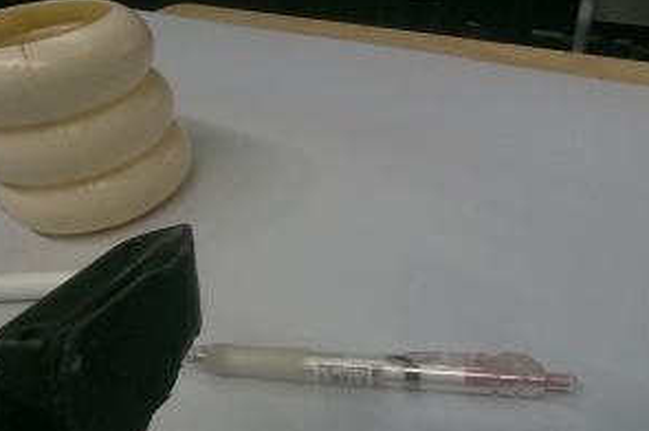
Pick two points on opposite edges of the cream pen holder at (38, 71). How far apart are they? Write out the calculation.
Real span ≈ 12.6 cm
Opposite edges: (13, 7), (92, 229)
Span in the image = √((92 − 13)² + (229 − 7)²) = 236 px
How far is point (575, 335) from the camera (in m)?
0.188
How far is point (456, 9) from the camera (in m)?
1.958
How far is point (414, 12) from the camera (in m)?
1.770
